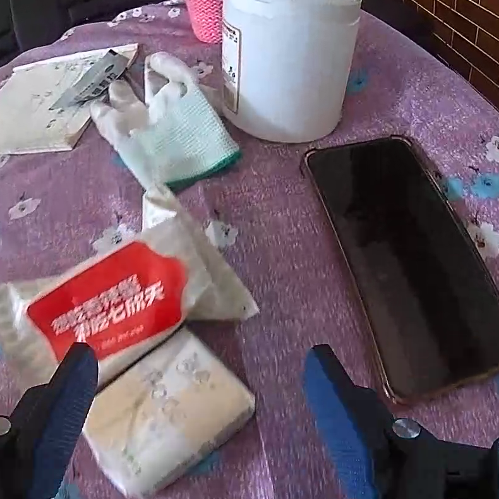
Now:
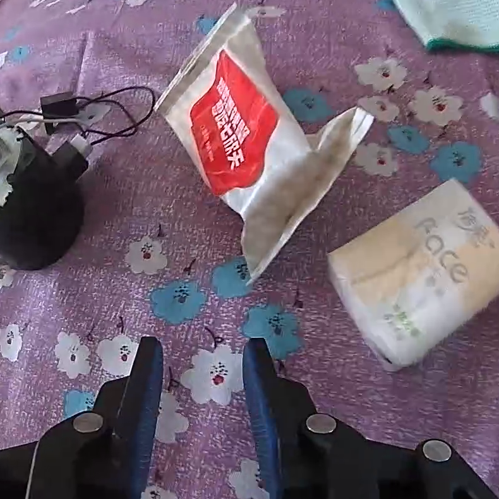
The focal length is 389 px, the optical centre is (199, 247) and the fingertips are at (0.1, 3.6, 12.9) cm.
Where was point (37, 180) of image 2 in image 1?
out of view
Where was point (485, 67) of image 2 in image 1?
[209, 193]
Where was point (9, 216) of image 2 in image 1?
out of view
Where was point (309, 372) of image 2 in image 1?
out of view
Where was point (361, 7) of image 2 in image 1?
[101, 171]
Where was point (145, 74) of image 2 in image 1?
out of view
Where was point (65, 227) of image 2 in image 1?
out of view
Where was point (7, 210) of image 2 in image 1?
out of view
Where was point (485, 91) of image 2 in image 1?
[208, 221]
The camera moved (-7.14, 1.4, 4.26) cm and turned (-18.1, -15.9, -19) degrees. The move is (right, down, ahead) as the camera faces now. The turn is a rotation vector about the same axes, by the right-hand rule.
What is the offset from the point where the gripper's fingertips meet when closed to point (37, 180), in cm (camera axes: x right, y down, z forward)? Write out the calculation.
Same point in image 1: out of view, so can't triangulate
Depth ≈ 15.8 cm
Right of the camera ≈ -7.1 cm
Down from the camera ≈ -3.0 cm
Offset = (right, down, depth) − fingertips = (-7.1, -3.0, 15.8) − (0.1, 3.6, 12.9) = (-7.2, -6.6, 2.9) cm
If I closed now, would that point be between the fingertips? no
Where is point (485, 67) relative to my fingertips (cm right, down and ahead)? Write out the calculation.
Same point in image 1: (209, 193)
Lens distortion: too large to triangulate
Depth ≈ 15.6 cm
Right of the camera ≈ 16.0 cm
Down from the camera ≈ -10.1 cm
Offset = (right, down, depth) − fingertips = (16.0, -10.1, 15.6) − (0.1, 3.6, 12.9) = (15.9, -13.7, 2.7) cm
If I closed now, would that point be between the fingertips? no
